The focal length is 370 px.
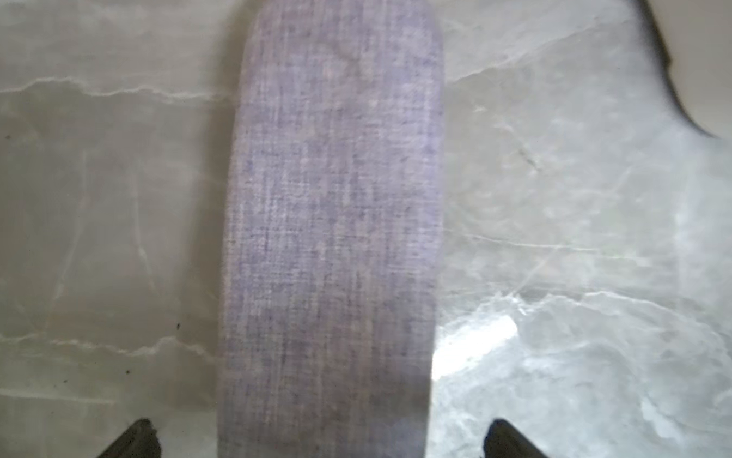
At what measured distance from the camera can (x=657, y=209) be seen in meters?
0.163

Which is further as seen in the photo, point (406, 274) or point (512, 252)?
point (512, 252)

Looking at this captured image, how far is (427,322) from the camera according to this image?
0.108 metres

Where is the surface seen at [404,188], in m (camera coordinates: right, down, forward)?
(0.010, -0.011, 0.109)

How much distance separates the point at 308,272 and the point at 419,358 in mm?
39

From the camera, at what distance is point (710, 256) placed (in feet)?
0.551

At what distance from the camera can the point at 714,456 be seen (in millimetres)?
167

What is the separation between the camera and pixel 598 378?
156 millimetres

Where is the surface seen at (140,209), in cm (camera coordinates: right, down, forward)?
(-7.8, -0.6, 11.7)

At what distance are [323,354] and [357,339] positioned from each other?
10 millimetres

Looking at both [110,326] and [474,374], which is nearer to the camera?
[110,326]

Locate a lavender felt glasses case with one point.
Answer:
(331, 252)

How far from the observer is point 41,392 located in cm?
10.9

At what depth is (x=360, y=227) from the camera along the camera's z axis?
4.24 inches

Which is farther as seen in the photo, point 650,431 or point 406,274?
point 650,431

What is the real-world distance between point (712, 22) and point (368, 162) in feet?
0.397

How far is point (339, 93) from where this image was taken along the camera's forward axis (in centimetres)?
10.8

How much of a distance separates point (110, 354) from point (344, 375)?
8.2 cm
